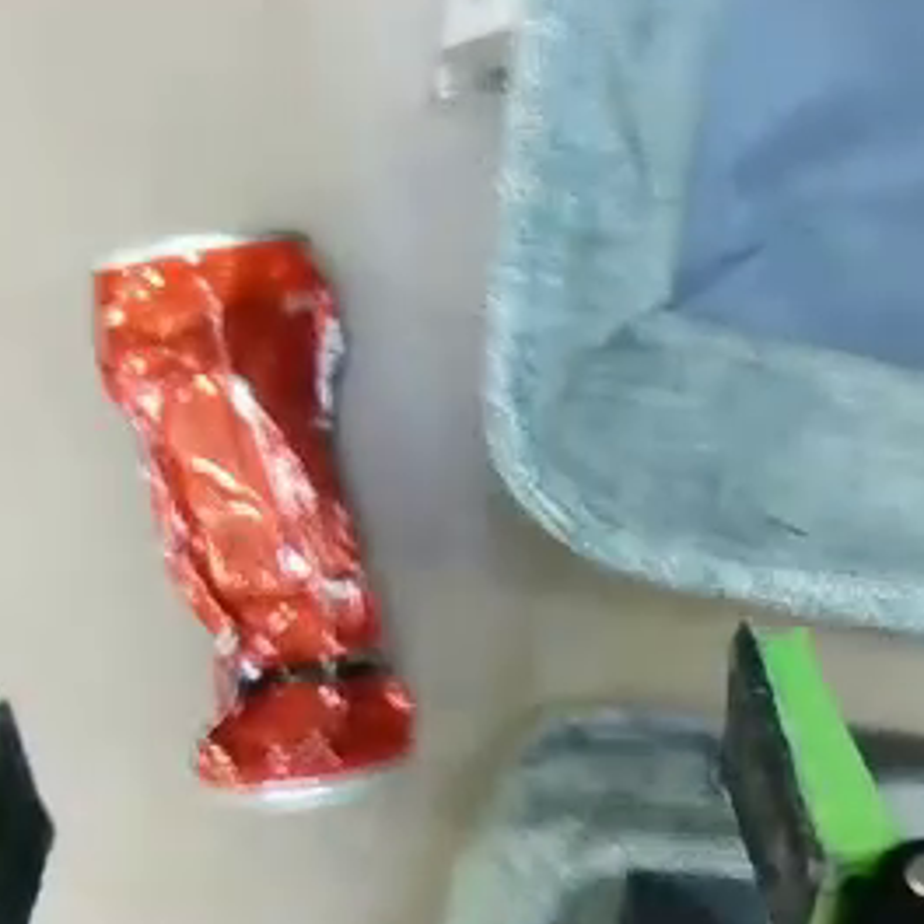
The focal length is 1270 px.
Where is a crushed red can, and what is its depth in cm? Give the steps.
Position in the image: (257, 505)
Edge pixels: (198, 237), (306, 790)
Size in the image = sqrt((306 - 198)^2 + (790 - 237)^2) = 563 px
True size ≈ 11.9 cm
Distance from the camera = focal length * true size / size in the image = 1270 * 11.9 / 563 = 26.8 cm
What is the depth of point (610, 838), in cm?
22.2
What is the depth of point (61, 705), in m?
0.325
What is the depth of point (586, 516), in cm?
21.5
